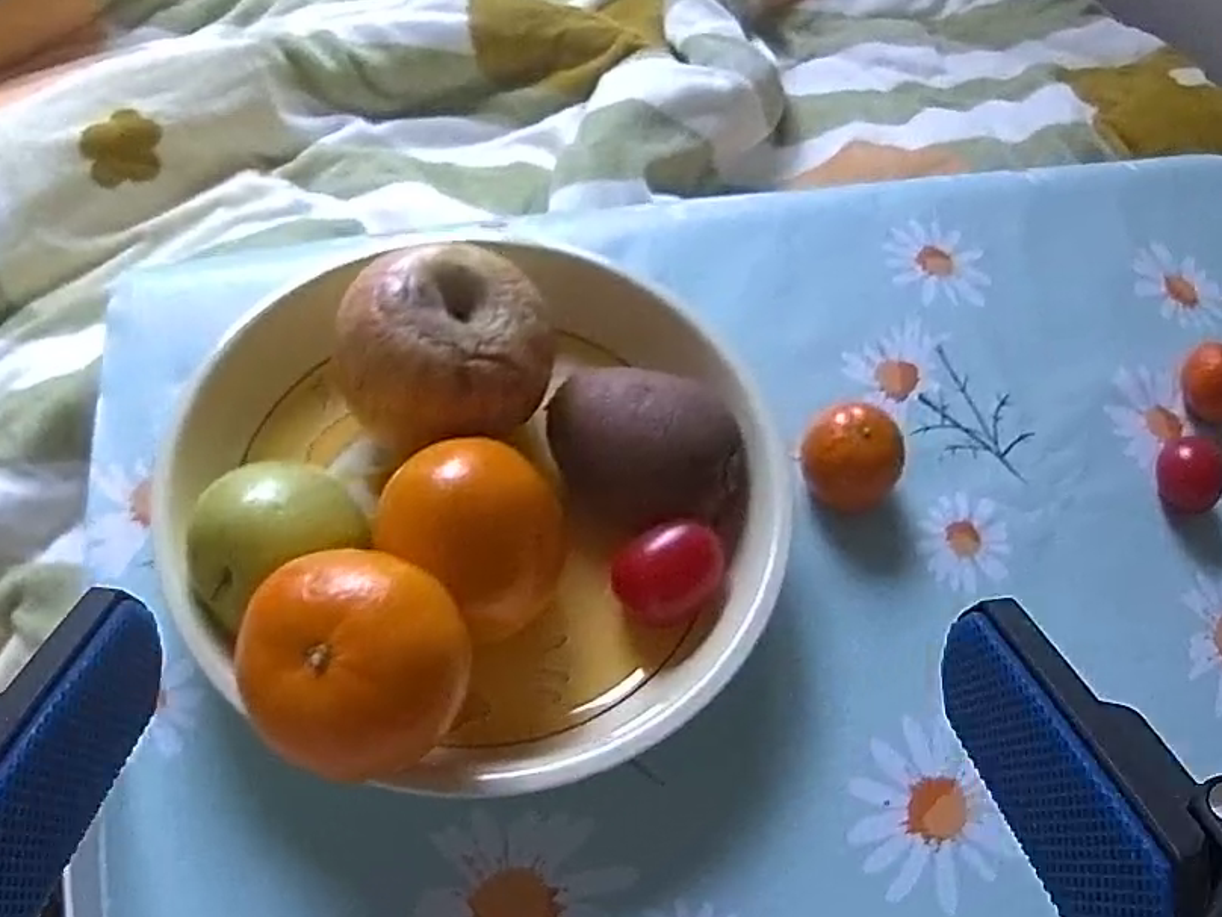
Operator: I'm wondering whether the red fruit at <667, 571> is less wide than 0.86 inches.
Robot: no
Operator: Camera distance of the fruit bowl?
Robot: 10.5 inches
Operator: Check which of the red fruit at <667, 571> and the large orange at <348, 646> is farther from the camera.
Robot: the red fruit
